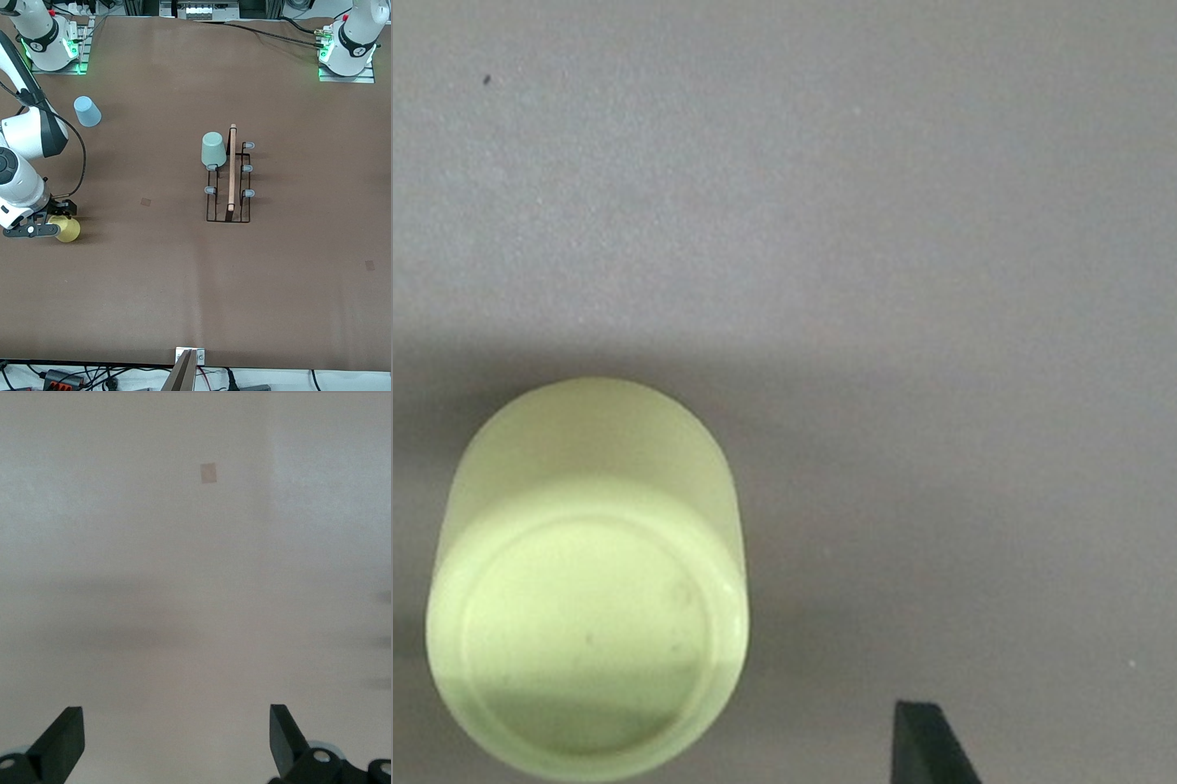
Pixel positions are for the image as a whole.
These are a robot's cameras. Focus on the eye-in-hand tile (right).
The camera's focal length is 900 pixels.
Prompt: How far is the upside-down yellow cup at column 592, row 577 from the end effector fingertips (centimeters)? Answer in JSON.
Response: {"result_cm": 3}

